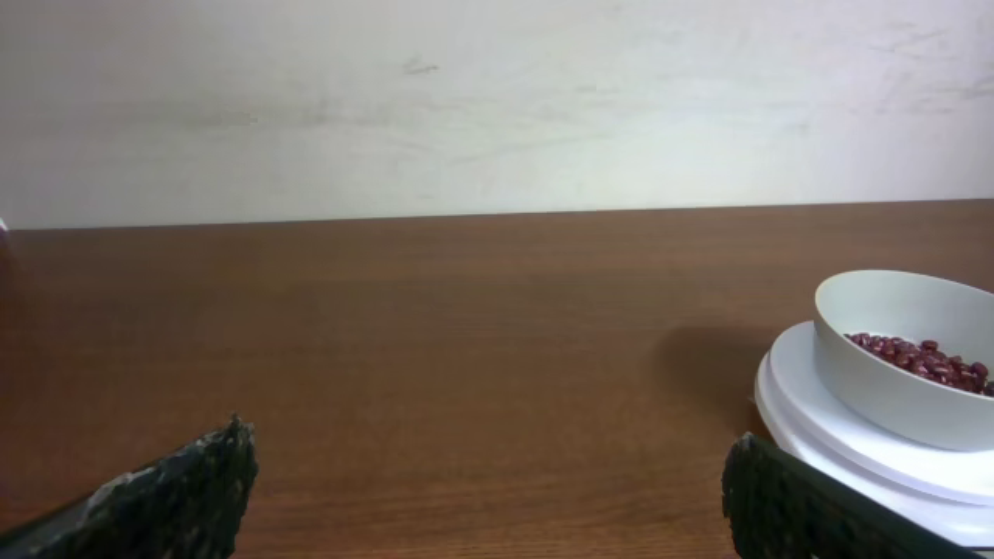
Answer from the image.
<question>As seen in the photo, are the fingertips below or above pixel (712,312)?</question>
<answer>below</answer>
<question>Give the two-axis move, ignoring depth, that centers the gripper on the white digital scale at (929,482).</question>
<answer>right: 8.4 inches, down: 4.9 inches</answer>
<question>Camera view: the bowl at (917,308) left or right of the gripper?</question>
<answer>right</answer>
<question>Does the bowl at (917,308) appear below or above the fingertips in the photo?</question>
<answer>above</answer>
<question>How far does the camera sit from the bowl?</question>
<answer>12.5 inches</answer>
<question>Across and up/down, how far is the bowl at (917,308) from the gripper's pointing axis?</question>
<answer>right: 10.5 inches, down: 3.3 inches</answer>
